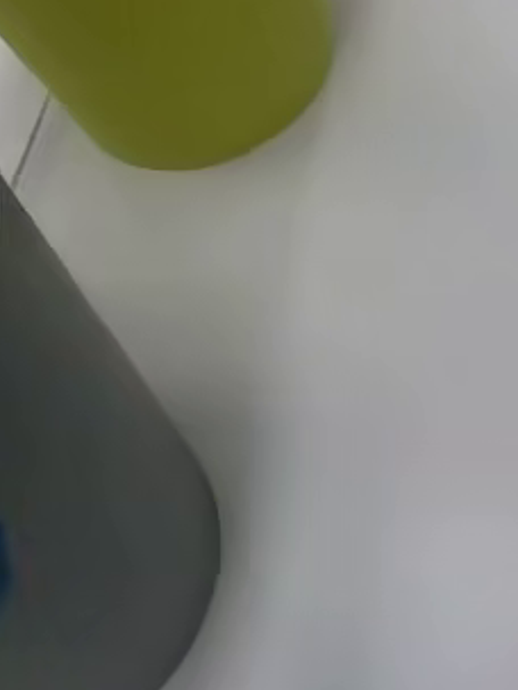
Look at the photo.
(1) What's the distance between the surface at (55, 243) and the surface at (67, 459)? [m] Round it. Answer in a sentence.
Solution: The direct distance between the surface at (55, 243) and the surface at (67, 459) works out to 0.27 m.
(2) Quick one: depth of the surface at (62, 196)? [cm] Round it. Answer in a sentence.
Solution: The estimated depth of the surface at (62, 196) from the camera is 51 cm.
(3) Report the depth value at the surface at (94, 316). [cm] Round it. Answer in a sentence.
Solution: The surface at (94, 316) has a depth from the camera of 28 cm.
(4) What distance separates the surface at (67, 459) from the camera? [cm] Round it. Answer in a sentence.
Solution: The range from the camera to the surface at (67, 459) is 24 cm.
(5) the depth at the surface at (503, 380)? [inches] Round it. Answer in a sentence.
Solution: Measured from the camera, the surface at (503, 380) is 15 in away.
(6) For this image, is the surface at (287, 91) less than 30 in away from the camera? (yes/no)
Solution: yes
